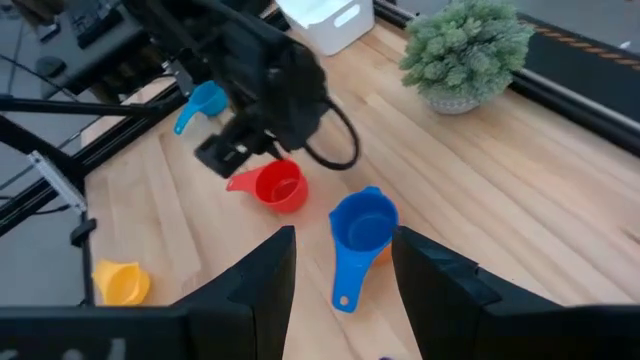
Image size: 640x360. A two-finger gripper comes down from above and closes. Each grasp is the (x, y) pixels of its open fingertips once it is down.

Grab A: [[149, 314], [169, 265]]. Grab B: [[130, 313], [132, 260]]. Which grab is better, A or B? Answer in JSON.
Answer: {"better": "B", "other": "misses"}

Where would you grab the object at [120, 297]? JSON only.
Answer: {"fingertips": [[116, 312], [137, 261]]}

